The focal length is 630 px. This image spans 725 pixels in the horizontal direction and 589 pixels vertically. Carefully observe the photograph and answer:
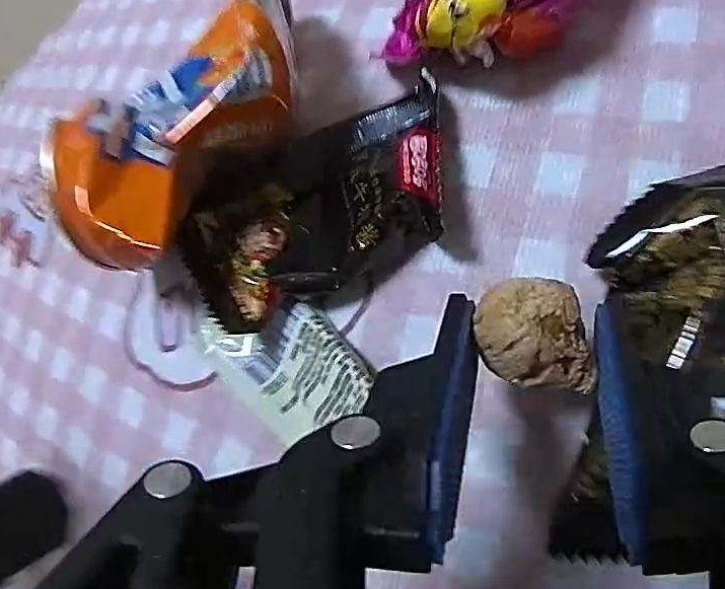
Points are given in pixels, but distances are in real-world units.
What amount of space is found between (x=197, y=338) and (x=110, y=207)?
1.93 inches

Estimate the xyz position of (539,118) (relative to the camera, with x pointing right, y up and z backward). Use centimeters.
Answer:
(4.7, 4.7, -15.6)

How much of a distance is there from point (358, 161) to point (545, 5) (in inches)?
2.58

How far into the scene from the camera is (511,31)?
14.3 centimetres

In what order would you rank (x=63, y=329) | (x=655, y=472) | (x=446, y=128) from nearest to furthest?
1. (x=655, y=472)
2. (x=446, y=128)
3. (x=63, y=329)

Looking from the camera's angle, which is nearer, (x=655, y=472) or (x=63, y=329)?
(x=655, y=472)

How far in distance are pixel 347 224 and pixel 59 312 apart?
0.465 ft

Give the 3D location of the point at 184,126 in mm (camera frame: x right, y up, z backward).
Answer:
(-45, 38, -145)

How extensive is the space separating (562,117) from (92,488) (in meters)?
0.196

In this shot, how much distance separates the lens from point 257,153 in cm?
17.7

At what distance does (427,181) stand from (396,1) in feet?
0.267

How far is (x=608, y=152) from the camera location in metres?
0.144

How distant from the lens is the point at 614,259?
0.129 metres

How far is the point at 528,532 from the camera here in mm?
132

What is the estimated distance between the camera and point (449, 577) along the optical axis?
0.137 m

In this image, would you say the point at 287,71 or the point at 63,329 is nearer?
the point at 287,71

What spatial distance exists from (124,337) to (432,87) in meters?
0.135

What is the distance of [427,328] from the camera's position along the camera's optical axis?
15.7 centimetres

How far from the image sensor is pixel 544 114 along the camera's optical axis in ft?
0.512

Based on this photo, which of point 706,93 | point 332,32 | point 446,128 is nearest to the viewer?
point 706,93

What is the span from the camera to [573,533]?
0.414 ft

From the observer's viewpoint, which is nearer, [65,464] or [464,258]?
[464,258]

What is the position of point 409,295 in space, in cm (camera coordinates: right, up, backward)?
(1.2, 0.0, -16.1)
